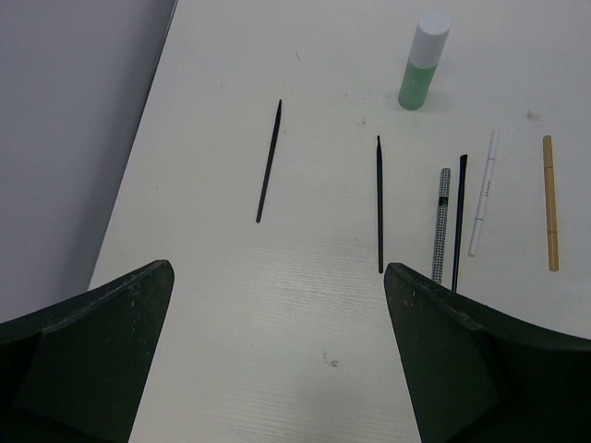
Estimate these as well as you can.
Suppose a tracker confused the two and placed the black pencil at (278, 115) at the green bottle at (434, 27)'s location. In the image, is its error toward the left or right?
right

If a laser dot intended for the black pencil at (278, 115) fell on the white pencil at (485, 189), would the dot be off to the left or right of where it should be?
right

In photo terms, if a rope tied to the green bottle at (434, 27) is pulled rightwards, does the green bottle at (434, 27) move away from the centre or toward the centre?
away from the centre

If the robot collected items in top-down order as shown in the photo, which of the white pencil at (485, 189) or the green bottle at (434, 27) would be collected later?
the white pencil

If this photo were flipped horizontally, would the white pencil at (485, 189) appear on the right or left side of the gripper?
left

